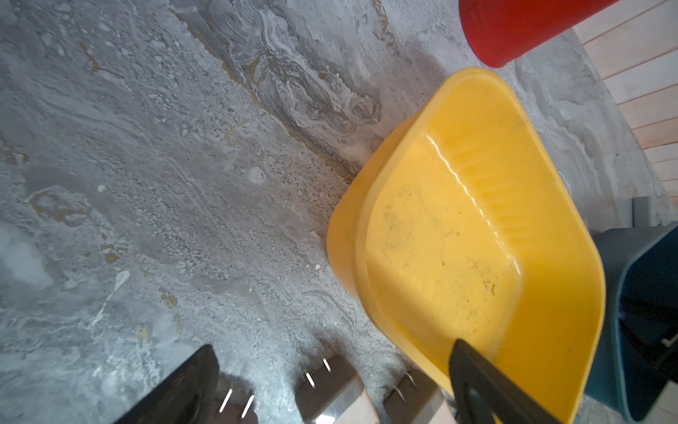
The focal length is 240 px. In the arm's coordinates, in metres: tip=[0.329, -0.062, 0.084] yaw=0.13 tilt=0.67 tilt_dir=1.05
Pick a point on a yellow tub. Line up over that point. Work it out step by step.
Yellow tub: at (462, 252)
Where the gripper would land: (288, 303)
Gap right in the image: about 0.162 m
Gap up in the image: about 0.024 m
Image right, in the arm's axes = (cos(yaw), sin(yaw)) = (cos(0.13), sin(0.13)) = (0.992, 0.130)
Image up, in the arm's axes = (-sin(yaw), cos(yaw)) = (-0.130, 0.992)
Move = gap right * image right + gap up * image up = 0.162 * (0.992, 0.130) + 0.024 * (-0.130, 0.992) = (0.158, 0.045) m
New position = tip + move = (0.329, -0.062) + (0.158, 0.045) = (0.487, -0.017) m
Length of the move = sqrt(0.158^2 + 0.045^2) = 0.164 m
Lined up to begin with (within 0.02 m)? 0.164 >= 0.02, so no
